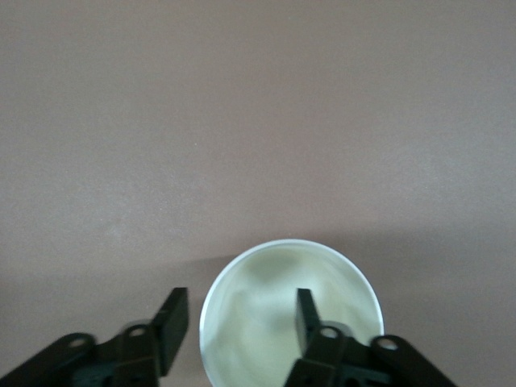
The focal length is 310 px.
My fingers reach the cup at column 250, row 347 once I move 4 mm right, 30 mm down and 20 mm forward.
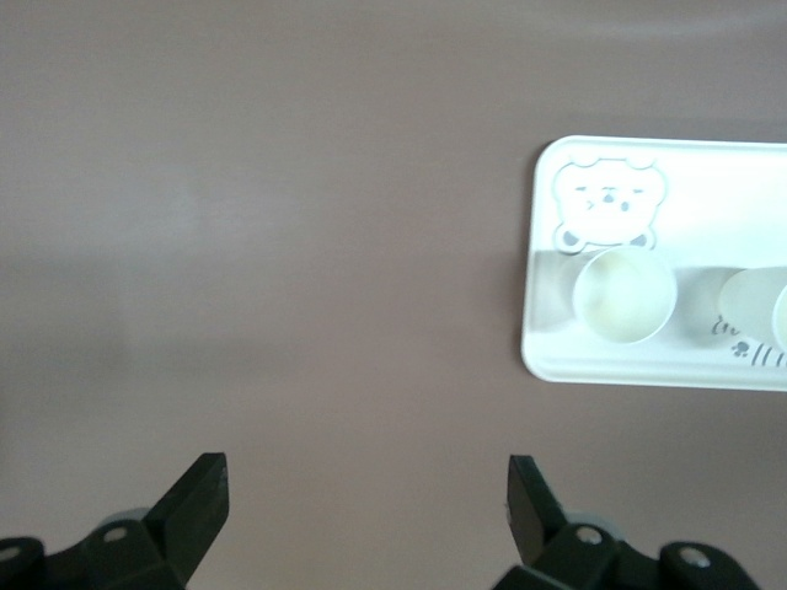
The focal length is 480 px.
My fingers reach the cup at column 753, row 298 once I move 299 mm right, 45 mm up and 225 mm forward.
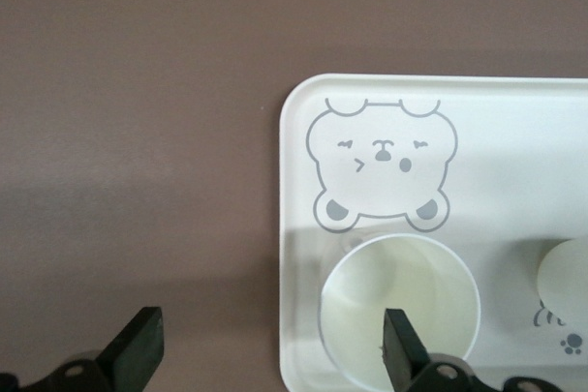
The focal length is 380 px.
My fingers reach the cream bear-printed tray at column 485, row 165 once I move 140 mm right, 68 mm up and 100 mm forward.
